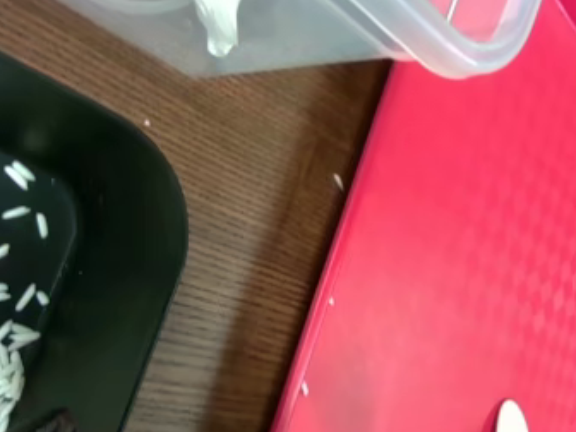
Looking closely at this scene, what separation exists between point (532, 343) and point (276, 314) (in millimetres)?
180

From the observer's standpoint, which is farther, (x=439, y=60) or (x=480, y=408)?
(x=480, y=408)

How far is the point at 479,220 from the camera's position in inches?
10.19

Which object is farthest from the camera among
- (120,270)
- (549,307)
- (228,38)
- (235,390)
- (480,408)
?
(549,307)

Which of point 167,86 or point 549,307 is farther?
point 549,307

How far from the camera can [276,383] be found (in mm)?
193

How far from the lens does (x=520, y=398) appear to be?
29.2cm

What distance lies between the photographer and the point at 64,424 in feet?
0.31

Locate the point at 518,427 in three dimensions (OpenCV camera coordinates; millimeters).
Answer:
(124, 114, 283)

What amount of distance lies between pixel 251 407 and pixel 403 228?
0.09m

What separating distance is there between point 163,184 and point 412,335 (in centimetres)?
14.9

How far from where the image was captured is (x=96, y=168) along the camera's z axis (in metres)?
0.14

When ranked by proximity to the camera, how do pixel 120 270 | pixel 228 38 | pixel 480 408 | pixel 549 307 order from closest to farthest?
pixel 120 270 < pixel 228 38 < pixel 480 408 < pixel 549 307

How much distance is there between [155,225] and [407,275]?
13.1cm

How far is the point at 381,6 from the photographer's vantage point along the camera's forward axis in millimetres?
79

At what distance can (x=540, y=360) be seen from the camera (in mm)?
305

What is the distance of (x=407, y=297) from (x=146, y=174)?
0.14 metres

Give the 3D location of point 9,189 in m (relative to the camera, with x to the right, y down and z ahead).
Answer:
(-0.065, -0.006, 0.140)

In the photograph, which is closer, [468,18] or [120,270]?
[468,18]

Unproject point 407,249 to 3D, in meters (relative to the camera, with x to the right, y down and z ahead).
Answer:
(0.050, 0.014, 0.229)

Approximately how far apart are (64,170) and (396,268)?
132 millimetres

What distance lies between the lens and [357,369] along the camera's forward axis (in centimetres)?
21.4

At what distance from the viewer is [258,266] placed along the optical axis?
187 mm
